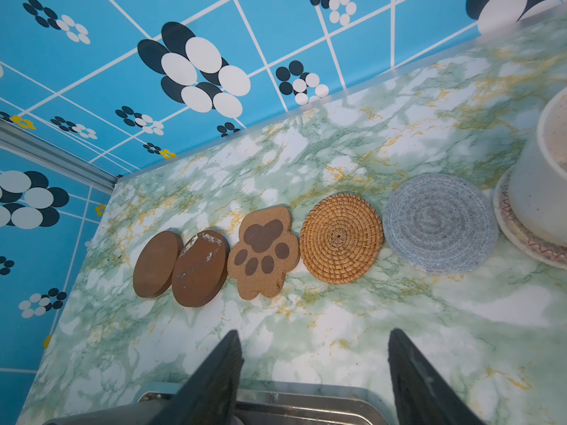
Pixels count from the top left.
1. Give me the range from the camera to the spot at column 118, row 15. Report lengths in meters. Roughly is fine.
0.37
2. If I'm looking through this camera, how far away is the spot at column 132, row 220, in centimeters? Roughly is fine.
57
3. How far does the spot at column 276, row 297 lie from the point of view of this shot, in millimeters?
307
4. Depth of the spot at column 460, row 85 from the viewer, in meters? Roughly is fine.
0.28
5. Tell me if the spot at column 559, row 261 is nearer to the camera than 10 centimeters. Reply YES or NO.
NO.
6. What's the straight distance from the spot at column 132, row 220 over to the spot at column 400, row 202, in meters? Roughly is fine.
0.56
